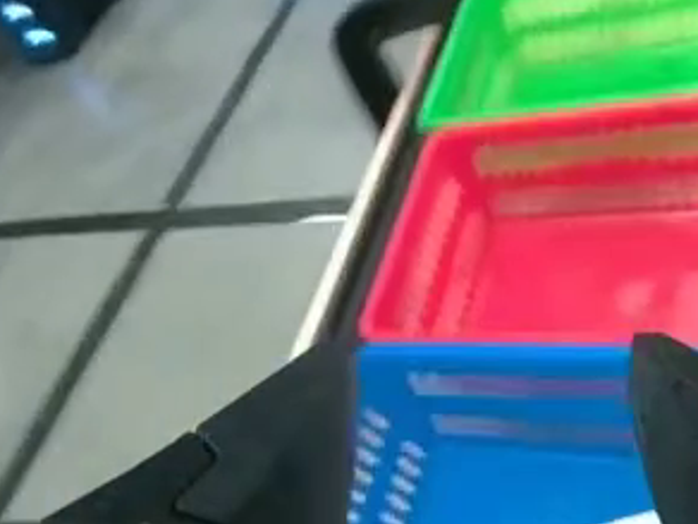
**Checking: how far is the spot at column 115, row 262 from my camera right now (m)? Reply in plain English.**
I'd say 2.13 meters.

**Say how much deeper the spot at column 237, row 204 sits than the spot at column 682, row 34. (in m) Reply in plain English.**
The spot at column 237, row 204 sits 1.65 meters further back.

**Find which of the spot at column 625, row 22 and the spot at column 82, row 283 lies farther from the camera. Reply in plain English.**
The spot at column 82, row 283.

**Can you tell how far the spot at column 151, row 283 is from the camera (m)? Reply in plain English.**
I'd say 1.99 meters.

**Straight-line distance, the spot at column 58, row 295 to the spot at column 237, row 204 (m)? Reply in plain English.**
It's about 0.56 meters.

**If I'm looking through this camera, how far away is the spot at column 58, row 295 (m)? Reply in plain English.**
Maybe 2.16 meters.

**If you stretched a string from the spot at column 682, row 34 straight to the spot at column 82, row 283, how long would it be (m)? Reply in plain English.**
Best guess: 1.98 meters.

